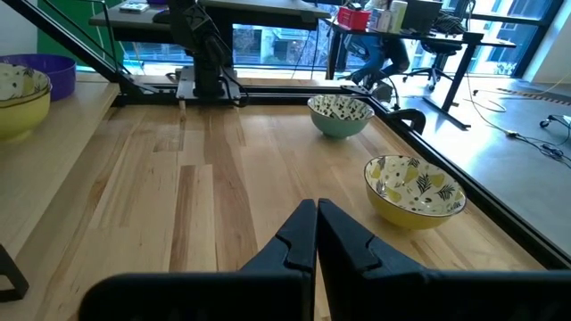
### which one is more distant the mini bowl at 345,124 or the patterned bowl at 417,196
the mini bowl

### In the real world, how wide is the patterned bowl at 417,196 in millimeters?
119 mm

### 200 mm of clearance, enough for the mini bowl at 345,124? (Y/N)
Y

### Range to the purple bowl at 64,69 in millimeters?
434 mm

